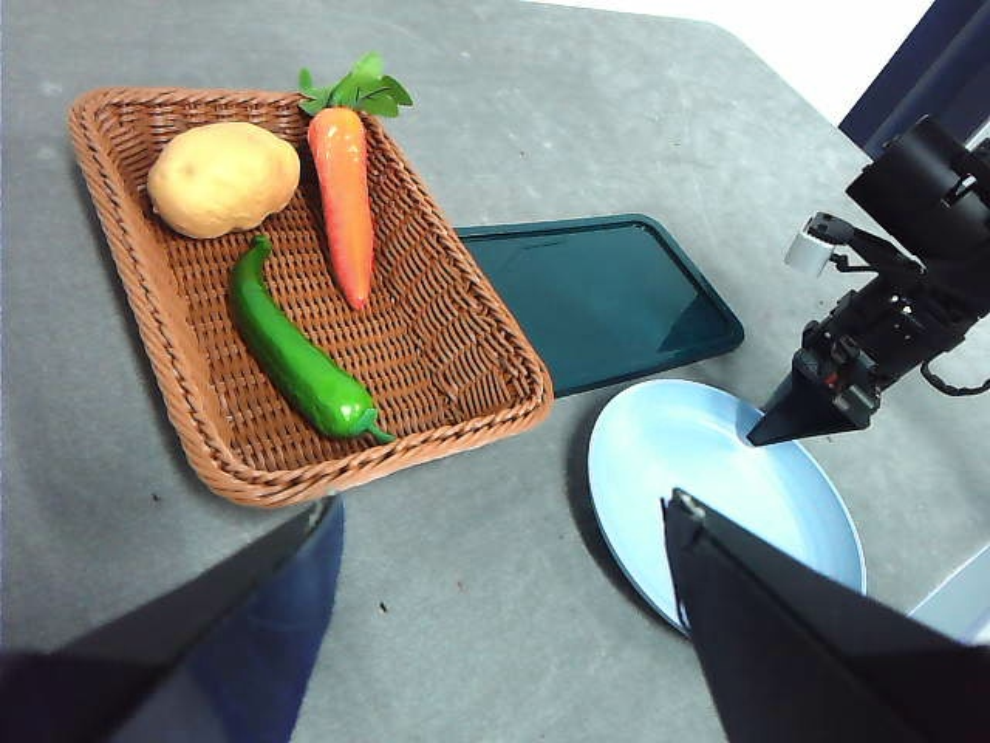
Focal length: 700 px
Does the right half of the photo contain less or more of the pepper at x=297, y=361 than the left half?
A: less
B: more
A: less
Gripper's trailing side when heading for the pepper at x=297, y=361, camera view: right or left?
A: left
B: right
B: right
